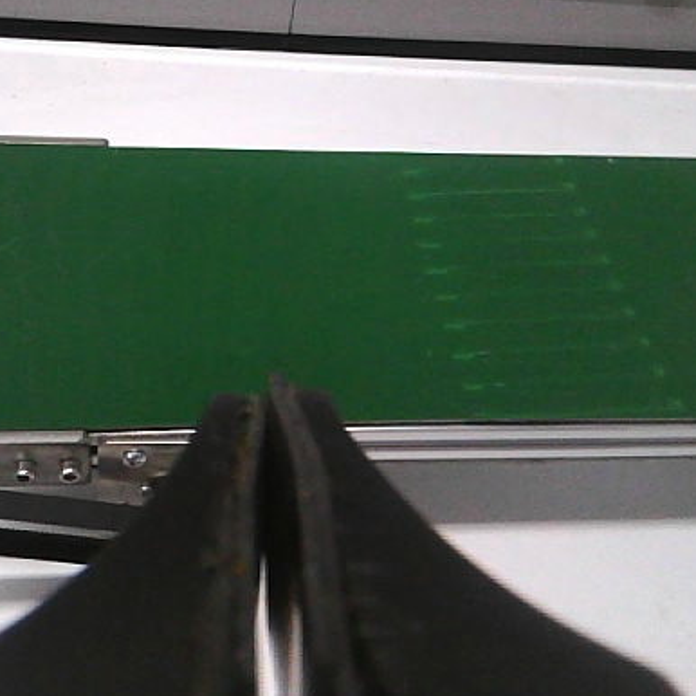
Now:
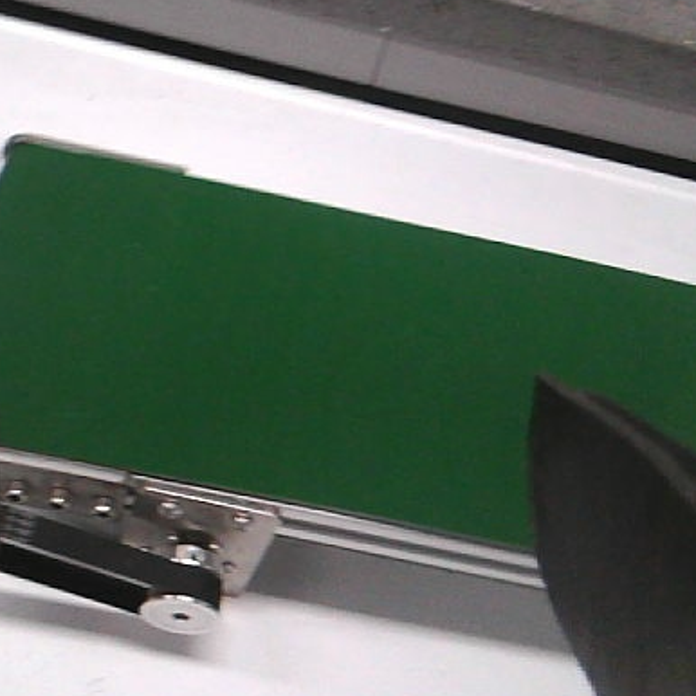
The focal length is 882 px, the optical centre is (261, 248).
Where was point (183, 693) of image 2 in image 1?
hidden
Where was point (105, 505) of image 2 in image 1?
[69, 468]
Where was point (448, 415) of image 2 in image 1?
[395, 327]
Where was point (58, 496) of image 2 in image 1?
[23, 468]
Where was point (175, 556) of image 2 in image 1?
hidden
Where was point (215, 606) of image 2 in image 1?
hidden
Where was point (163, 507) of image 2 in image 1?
[127, 459]
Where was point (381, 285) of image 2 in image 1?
[315, 218]
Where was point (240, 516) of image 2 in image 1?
hidden
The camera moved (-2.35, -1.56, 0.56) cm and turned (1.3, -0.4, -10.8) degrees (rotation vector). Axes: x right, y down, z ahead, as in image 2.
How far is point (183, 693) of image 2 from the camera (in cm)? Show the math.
Same point in image 1: hidden, so can't triangulate
Depth by eye: about 31.5 cm
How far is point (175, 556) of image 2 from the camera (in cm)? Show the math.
Same point in image 1: hidden, so can't triangulate
Depth by eye: about 30.7 cm
